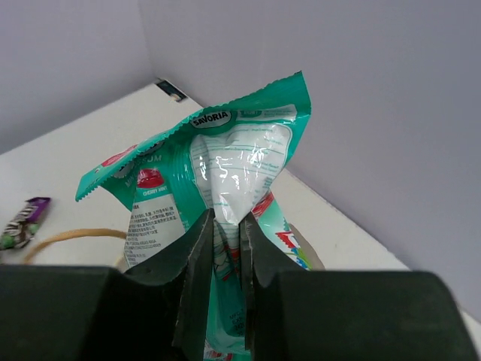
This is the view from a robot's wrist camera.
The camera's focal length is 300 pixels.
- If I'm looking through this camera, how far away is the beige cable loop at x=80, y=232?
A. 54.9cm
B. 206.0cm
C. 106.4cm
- A. 54.9cm
